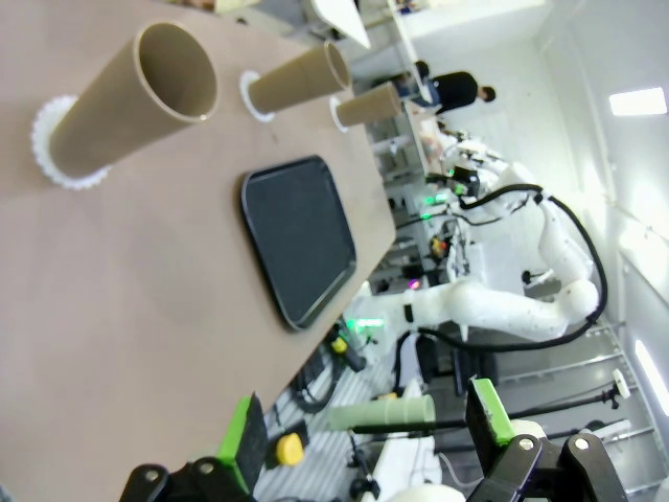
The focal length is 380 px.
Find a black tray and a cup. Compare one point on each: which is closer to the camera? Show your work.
Black tray: pixel (291, 204), depth ~ 64.7 cm
Cup: pixel (142, 101), depth ~ 21.1 cm
Comparison: 21.1 < 64.7
Answer: cup
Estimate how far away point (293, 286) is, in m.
0.602
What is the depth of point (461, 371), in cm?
299.3
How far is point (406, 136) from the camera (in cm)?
246.4
